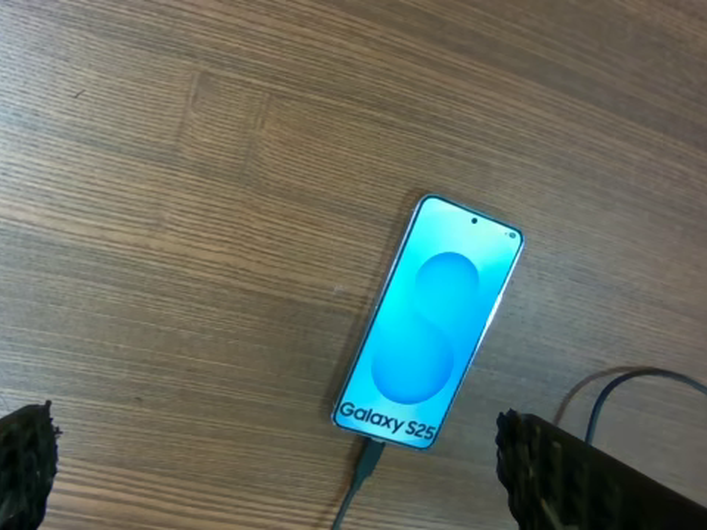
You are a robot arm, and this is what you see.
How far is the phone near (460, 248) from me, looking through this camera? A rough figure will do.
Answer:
around 27 centimetres
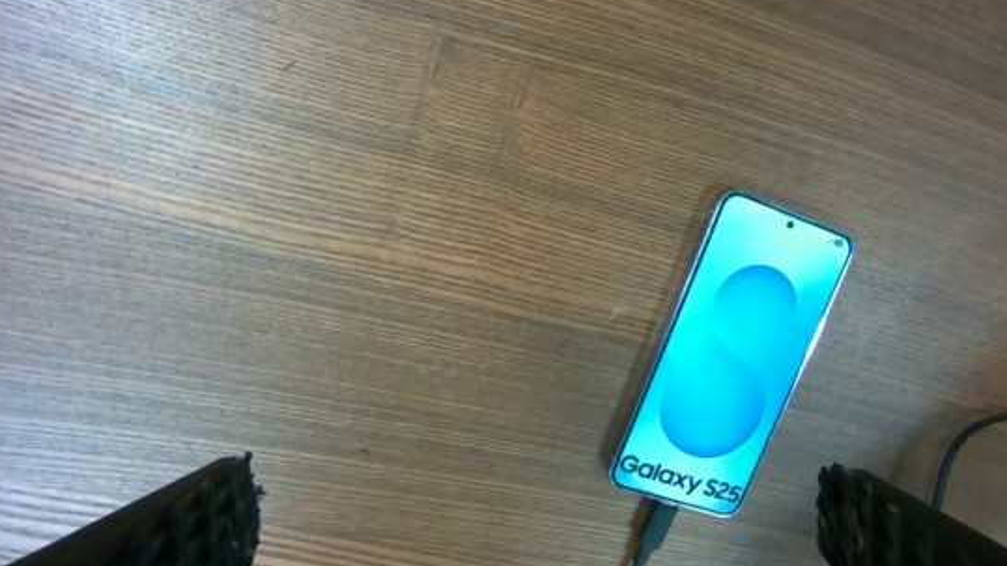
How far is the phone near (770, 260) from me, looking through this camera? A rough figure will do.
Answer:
around 27 centimetres
